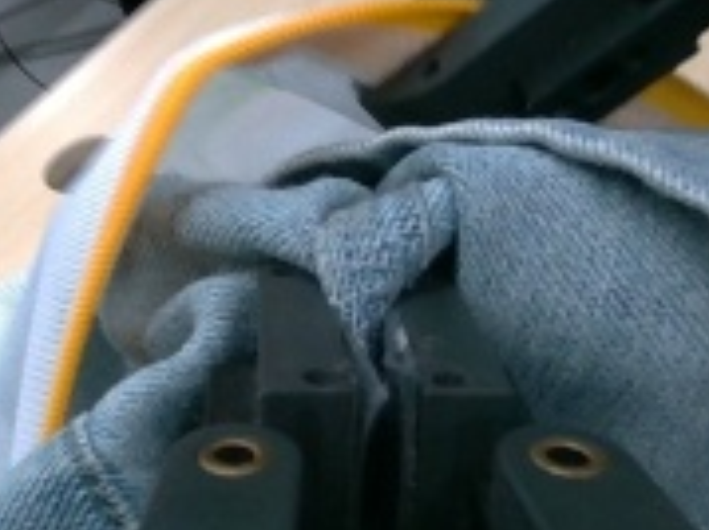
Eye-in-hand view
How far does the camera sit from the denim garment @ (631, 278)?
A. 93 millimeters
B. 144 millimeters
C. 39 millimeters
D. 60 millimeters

A

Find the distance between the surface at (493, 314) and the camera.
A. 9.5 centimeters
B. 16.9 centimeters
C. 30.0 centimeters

A

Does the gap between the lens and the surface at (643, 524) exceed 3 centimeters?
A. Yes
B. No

A

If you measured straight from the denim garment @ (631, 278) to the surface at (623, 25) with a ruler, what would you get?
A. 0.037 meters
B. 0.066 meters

A

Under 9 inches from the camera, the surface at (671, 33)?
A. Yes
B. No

A

